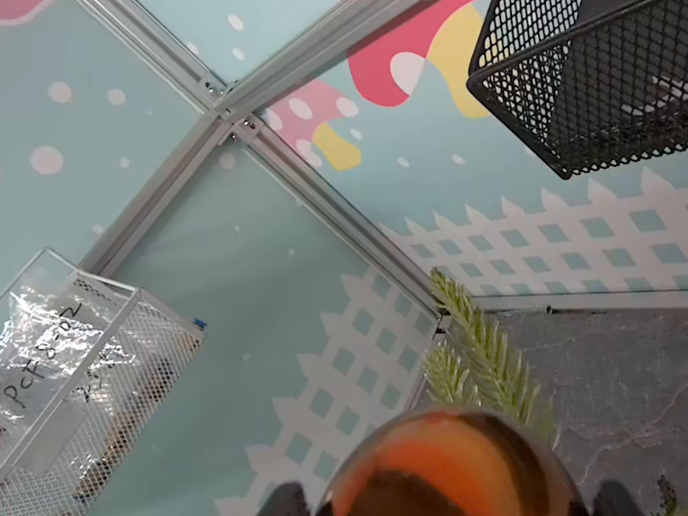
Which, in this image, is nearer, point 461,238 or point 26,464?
point 26,464

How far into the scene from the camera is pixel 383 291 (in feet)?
2.91

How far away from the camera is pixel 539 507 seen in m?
0.07

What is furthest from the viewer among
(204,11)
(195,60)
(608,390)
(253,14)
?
(195,60)

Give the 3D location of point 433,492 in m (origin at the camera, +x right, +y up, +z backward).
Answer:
(0.012, -0.028, -0.076)

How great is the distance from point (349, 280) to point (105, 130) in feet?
1.18

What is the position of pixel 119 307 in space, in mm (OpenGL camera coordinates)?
(-197, -39, -582)

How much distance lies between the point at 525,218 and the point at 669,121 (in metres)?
0.43

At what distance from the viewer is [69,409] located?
1.771ft

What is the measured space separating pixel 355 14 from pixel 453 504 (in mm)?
458

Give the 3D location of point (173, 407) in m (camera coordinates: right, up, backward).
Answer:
(-0.186, -0.158, -0.730)

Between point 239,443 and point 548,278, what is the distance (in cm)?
43.3

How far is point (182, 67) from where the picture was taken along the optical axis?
2.402 ft

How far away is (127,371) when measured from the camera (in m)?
0.56

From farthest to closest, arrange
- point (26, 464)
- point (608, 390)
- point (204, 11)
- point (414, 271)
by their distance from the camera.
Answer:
point (414, 271) → point (204, 11) → point (608, 390) → point (26, 464)

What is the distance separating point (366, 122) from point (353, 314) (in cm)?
29.7

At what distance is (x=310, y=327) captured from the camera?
2.700 feet

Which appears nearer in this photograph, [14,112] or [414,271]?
[14,112]

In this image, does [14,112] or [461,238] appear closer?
[14,112]

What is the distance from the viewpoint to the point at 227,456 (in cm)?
75.8

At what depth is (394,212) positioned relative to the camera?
79.2 centimetres

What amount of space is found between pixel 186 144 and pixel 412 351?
0.43 m

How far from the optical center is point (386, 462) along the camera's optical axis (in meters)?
0.08
